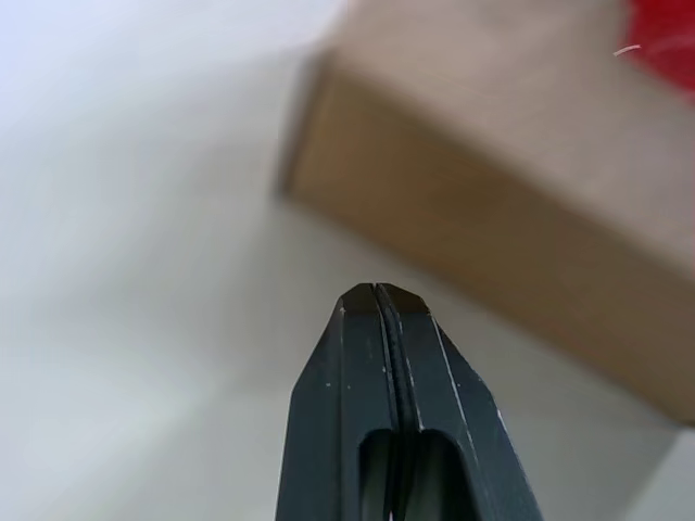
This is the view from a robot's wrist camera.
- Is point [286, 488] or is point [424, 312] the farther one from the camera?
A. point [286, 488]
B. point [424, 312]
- B
